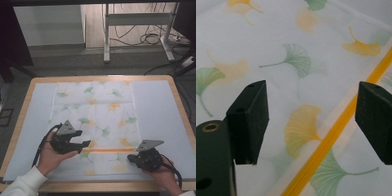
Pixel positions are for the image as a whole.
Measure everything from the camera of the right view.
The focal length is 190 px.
Prompt: what depth is the point at (350, 42) at
(in inches) Leave out the unit.
Response: 9.4

Prompt: Please identify which of the point at (375, 99) and the zipper seen at (341, 125) is nearest the camera.
Response: point at (375, 99)

Prompt: How far from the camera would you say the point at (344, 101) is? (in inches) Leave out the unit.
Response: 7.4

Prompt: The point at (375, 99) and the zipper seen at (341, 125): distance? (in inches) Leave out the unit.
Response: 3.4

